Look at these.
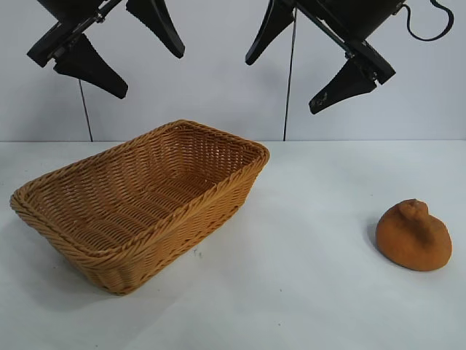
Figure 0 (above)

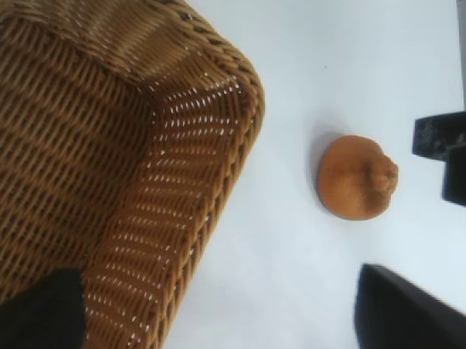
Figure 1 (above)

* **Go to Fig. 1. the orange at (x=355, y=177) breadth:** 77 millimetres
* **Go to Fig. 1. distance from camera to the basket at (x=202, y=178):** 299 millimetres
